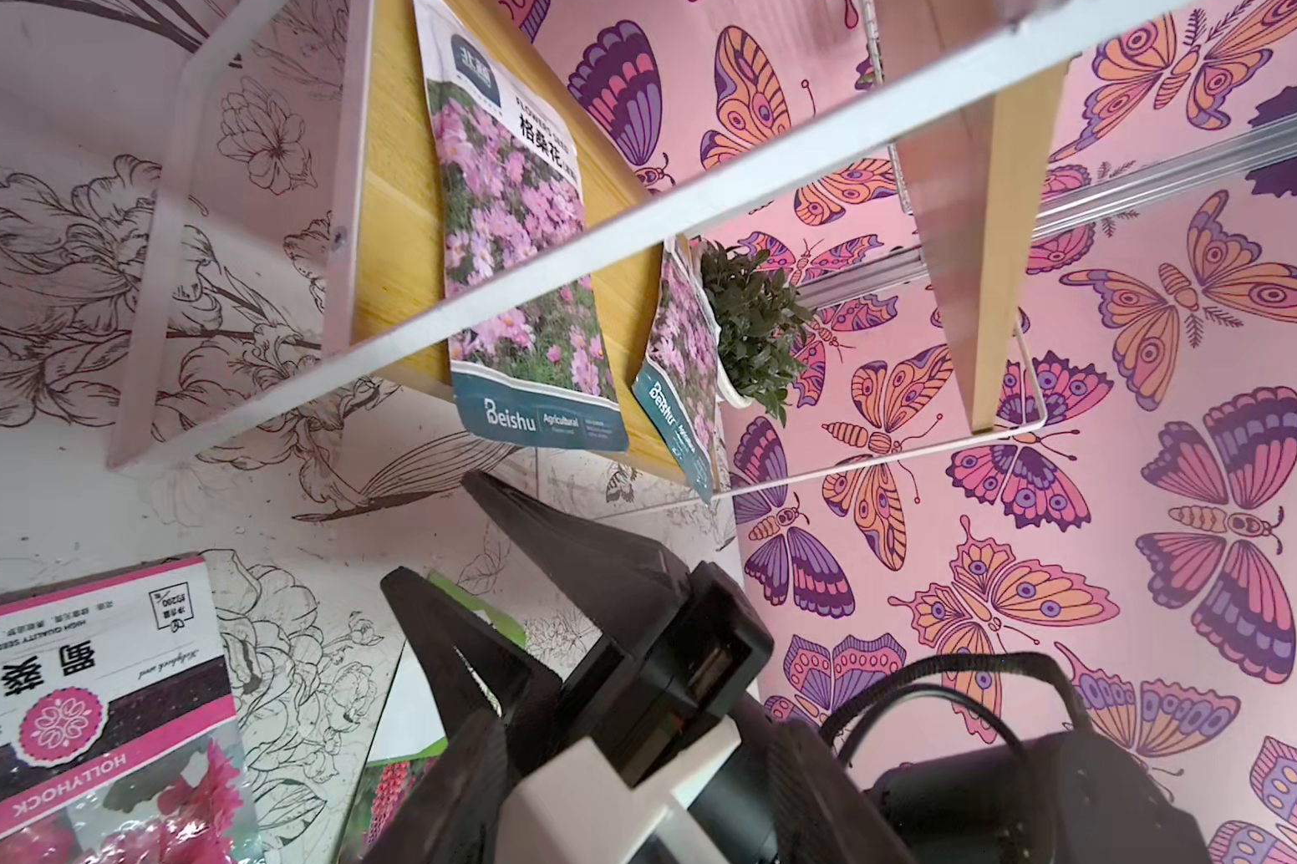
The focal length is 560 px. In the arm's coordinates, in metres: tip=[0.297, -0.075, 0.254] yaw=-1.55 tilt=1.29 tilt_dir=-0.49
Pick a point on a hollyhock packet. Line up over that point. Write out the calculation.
Hollyhock packet: at (61, 806)
Spot straight below the gripper: (564, 750)
Error right in the picture ≈ 0.007 m, ignoring height (the point only appears left of the landing spot because of the viewpoint)
Error up in the picture ≈ -0.012 m
Picture right, in the arm's axes = (cos(yaw), sin(yaw)) = (cos(-1.55), sin(-1.55)) = (0.021, -1.000)
Picture up, in the arm's axes = (-sin(yaw), cos(yaw)) = (1.000, 0.021)
Move = error right × picture right + error up × picture up = 0.007 × (0.021, -1.000) + (-0.012) × (1.000, 0.021) = (-0.012, -0.007) m
Target = tip + move = (0.297, -0.075) + (-0.012, -0.007) = (0.285, -0.082) m
Length of the move = √((-0.012)² + (-0.007)²) = 0.014 m
Lined up already (within 0.02 m)? 0.014 < 0.02, so yes
